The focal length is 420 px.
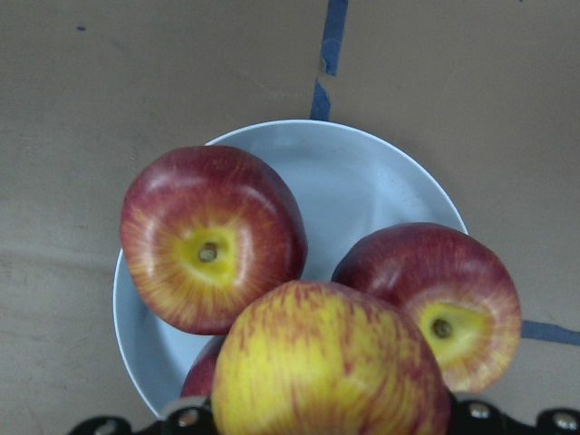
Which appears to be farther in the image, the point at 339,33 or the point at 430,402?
the point at 339,33

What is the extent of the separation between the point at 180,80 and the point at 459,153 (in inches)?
5.99

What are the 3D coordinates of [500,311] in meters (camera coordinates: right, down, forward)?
(0.082, 0.036, 0.164)

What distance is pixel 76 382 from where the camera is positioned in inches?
9.14

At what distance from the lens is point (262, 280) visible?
0.16 meters

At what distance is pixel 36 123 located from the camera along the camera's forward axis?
217 mm

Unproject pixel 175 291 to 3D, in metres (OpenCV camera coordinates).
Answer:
(-0.043, 0.027, 0.155)

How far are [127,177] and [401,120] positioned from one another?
0.15 metres

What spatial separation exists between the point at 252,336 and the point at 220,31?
0.17m

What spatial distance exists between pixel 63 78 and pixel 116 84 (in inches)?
1.06

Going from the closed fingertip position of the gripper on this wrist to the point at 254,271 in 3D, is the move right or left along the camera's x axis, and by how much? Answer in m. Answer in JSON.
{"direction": "left", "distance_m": 0.026}

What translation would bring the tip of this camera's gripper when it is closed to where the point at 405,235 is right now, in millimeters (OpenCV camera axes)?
(36, -51, 17)

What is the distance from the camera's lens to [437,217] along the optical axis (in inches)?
8.49

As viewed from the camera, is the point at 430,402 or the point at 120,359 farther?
the point at 120,359

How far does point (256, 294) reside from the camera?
0.523ft

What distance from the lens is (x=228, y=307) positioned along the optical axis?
0.16 meters

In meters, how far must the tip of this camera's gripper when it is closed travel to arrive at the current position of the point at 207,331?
0.05

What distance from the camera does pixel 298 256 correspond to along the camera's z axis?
165 millimetres

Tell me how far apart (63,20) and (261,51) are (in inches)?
3.98

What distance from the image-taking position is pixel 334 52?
21.8cm

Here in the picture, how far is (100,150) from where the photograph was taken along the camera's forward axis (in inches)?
8.64

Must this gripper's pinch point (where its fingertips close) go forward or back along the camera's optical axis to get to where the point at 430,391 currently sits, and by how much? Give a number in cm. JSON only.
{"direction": "back", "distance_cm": 5.4}

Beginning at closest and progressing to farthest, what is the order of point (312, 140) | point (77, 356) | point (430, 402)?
point (430, 402) < point (312, 140) < point (77, 356)

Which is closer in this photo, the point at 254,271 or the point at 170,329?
the point at 254,271

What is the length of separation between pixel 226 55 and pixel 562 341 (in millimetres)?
245

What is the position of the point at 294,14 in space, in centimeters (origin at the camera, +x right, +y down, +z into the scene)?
(0.2, -10.5, 21.5)

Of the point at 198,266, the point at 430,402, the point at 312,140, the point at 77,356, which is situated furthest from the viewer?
the point at 77,356
